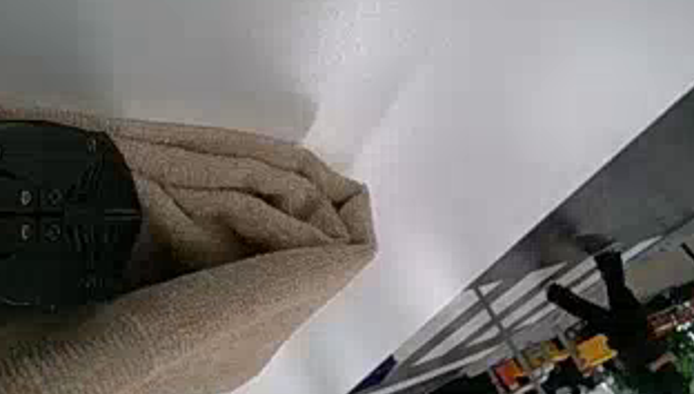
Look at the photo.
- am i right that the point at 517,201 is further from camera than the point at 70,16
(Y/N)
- Y
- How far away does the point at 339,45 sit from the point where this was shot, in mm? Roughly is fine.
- 194 millimetres
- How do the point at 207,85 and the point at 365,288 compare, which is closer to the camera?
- the point at 207,85
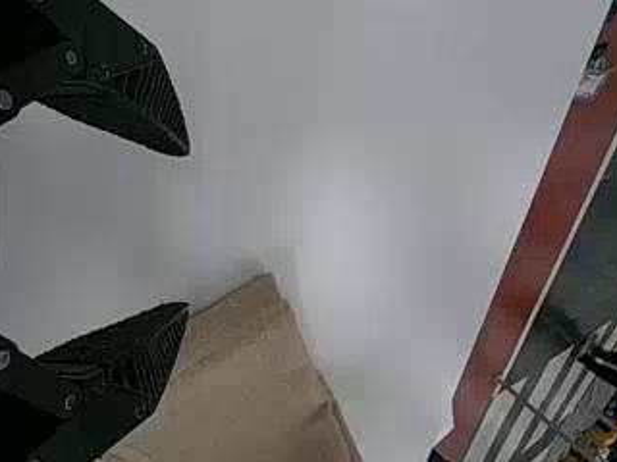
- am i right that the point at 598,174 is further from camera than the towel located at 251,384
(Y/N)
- Y
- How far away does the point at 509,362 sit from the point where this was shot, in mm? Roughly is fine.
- 3256 millimetres
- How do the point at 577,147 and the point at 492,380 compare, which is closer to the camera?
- the point at 577,147
